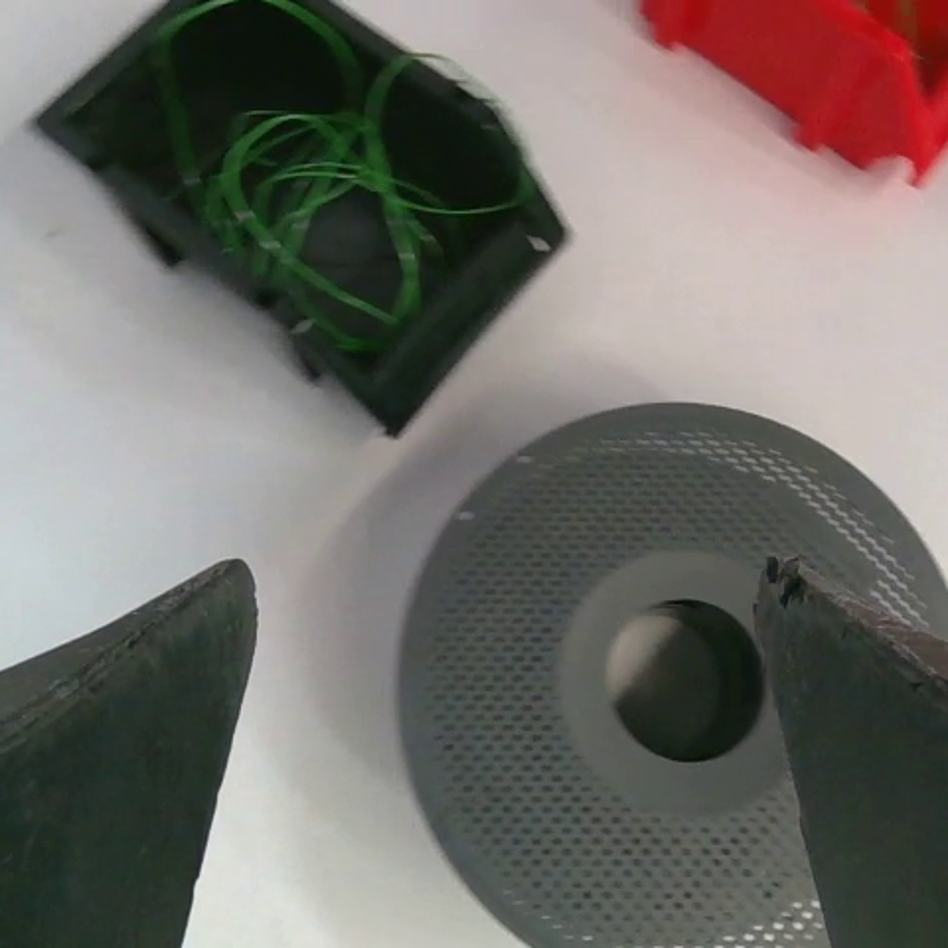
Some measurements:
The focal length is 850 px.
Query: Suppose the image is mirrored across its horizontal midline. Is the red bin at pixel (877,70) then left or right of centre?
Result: right
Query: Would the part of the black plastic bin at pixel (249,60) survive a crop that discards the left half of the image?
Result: no
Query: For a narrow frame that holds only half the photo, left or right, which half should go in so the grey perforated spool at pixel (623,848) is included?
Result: right
